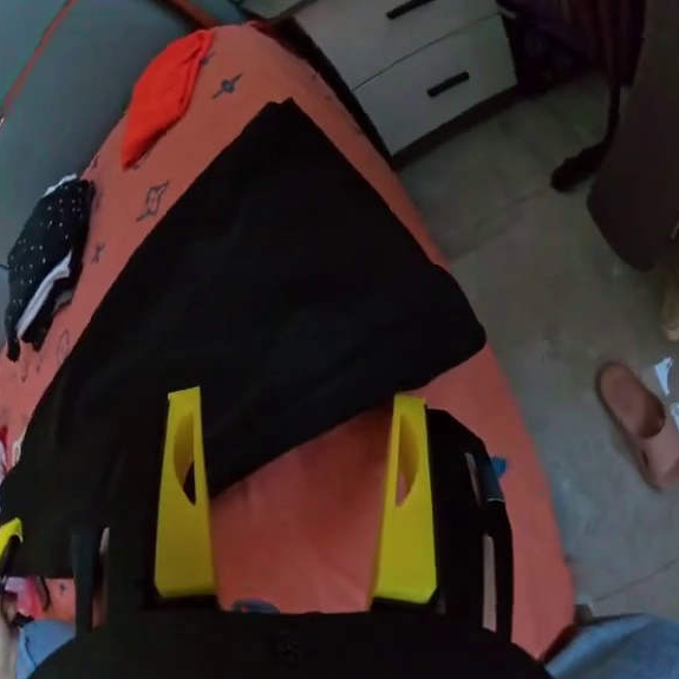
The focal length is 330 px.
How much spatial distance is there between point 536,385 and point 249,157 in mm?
713

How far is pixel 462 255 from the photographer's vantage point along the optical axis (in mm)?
819

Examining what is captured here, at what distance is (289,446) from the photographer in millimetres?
204

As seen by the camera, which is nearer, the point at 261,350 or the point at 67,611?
the point at 261,350

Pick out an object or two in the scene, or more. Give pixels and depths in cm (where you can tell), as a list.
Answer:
- pants (245,307): 24.8 cm
- nightstand (398,36)
- slipper (646,425)

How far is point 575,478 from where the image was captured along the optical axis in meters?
0.599

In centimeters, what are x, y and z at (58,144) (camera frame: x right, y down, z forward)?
(-68.9, -54.8, 58.4)

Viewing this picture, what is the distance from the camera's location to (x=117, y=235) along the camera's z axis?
435mm

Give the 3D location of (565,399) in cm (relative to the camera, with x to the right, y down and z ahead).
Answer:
(50.6, 11.3, 64.8)

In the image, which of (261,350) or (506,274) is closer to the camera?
(261,350)

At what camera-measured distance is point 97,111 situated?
57.3 cm

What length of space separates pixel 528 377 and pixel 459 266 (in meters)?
0.312

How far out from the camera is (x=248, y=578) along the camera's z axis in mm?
196

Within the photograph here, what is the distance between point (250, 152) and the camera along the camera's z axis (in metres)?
0.275

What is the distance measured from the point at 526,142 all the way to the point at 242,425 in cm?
101.5

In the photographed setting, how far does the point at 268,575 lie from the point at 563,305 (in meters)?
0.792

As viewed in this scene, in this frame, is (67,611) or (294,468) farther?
(67,611)

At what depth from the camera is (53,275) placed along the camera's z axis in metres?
0.472
